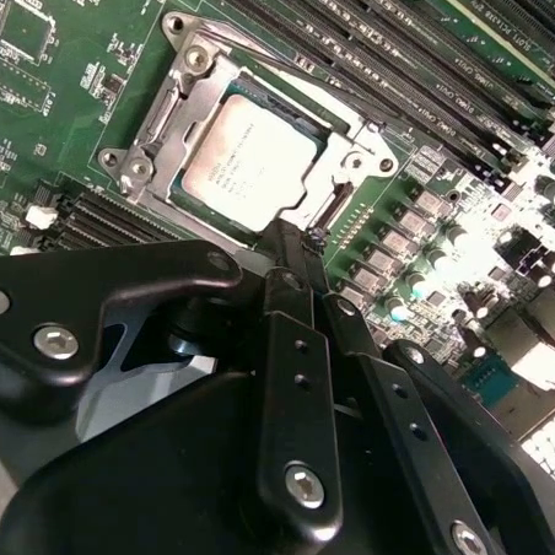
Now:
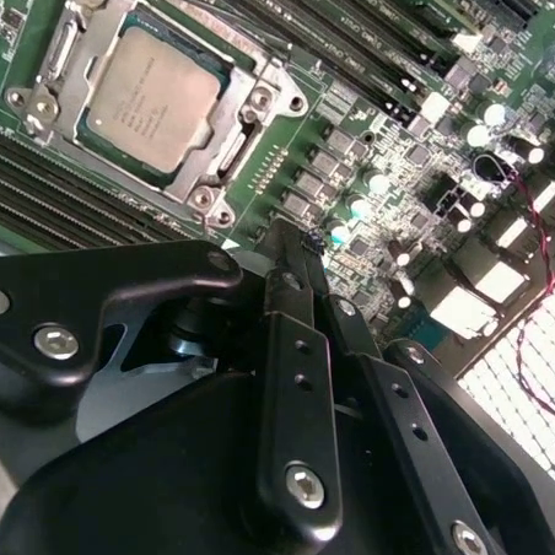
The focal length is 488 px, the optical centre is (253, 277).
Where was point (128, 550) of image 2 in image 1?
on the gripper
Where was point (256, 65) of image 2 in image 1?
[350, 129]
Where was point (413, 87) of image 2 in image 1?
[503, 151]
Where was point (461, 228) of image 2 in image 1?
[541, 284]
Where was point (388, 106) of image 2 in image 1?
[477, 168]
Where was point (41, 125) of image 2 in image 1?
[132, 184]
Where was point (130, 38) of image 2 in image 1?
[232, 105]
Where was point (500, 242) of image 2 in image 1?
out of view
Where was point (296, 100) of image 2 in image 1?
[386, 161]
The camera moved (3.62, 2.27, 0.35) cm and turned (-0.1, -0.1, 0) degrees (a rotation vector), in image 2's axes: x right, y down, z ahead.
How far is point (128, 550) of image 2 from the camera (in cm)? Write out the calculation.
Match in image 1: it moves with the camera, so can't triangulate
Estimated depth ≈ 5.4 cm
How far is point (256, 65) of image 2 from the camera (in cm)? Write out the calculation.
Match in image 1: (350, 129)
Lens distortion: small
Without the rotation = (350, 129) rotated by (0.1, 0.1, 0) degrees = (351, 128)
Disparity in x = 351 − 256 = 95 px
Pixels from centre = 351 − 253 = 98 px
Depth = (focal length × move right − pixels from centre × move ahead) ÷ disparity = (488 × 3.62 − 98 × 0.35) ÷ 95 = (1766.56 − 34.3) ÷ 95 = 1732.26 ÷ 95 = 18.2 cm
